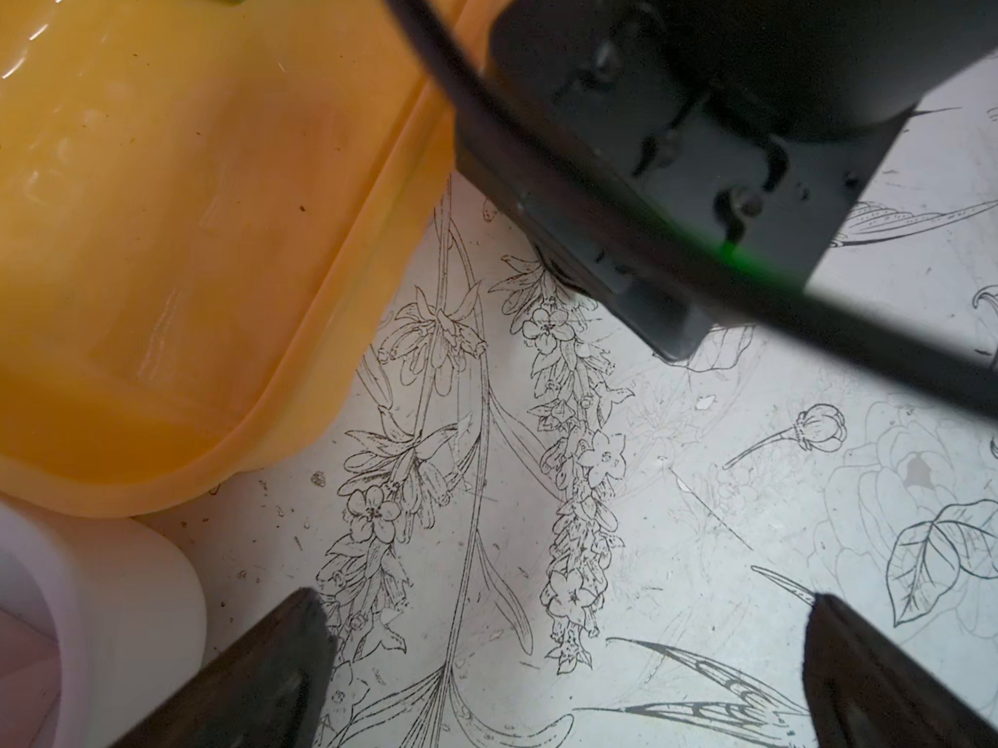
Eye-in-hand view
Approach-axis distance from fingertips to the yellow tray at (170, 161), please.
6.7 inches

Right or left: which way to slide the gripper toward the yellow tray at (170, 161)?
left

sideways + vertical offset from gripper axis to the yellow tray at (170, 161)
7.1 inches to the left, then 2.2 inches up

